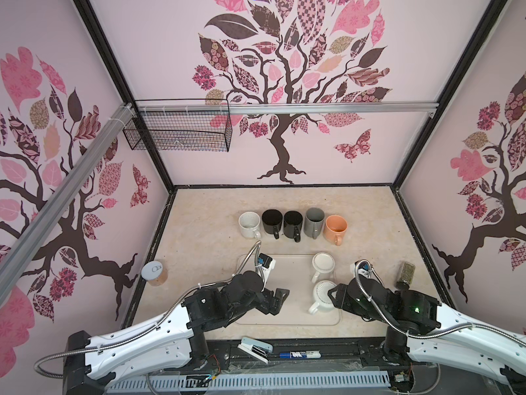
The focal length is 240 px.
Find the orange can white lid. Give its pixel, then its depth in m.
(154, 272), 0.878 m
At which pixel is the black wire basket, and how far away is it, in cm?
(176, 125), 97.4 cm
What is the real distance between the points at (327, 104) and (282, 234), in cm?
56.7
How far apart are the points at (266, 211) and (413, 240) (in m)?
0.651
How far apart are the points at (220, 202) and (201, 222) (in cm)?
14.1
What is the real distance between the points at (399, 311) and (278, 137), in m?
0.823
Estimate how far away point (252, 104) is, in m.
0.948
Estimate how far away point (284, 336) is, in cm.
79.4
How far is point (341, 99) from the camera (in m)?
0.950
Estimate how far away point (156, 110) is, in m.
0.930
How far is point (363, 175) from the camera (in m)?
1.260
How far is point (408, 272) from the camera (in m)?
0.897
